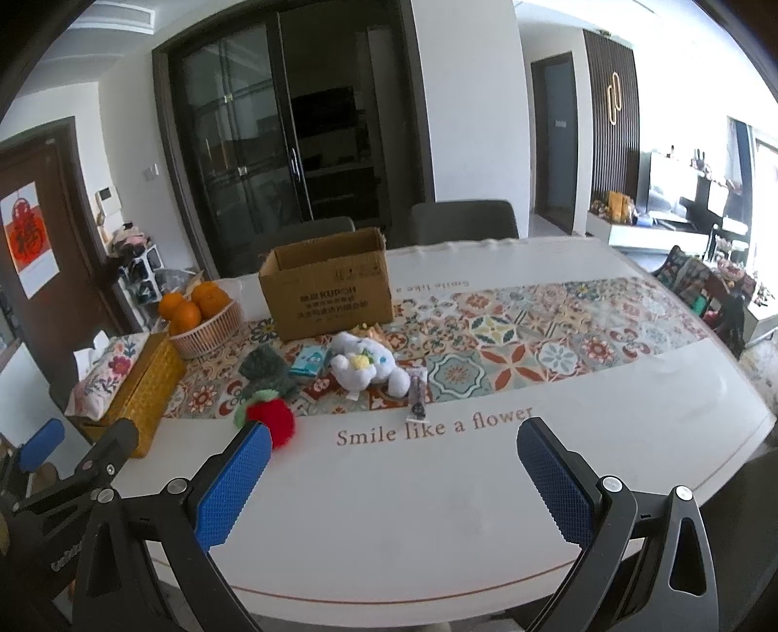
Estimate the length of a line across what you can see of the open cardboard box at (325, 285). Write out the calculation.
True size ≈ 22.7 cm
Opposite edges: (264, 297), (388, 273)
Size in pixels = √((388 - 264)² + (297 - 273)²) = 126 px
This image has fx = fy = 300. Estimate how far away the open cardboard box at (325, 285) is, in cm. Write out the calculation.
Distance from the camera = focal length · true size / size in pixels = 300 · 22.7 / 126 = 54.0 cm
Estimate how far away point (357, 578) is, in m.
0.236
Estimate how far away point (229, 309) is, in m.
0.589
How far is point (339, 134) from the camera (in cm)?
288.4
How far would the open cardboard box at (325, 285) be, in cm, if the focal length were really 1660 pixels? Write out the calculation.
Distance from the camera = focal length · true size / size in pixels = 1660 · 22.7 / 126 = 299.1 cm
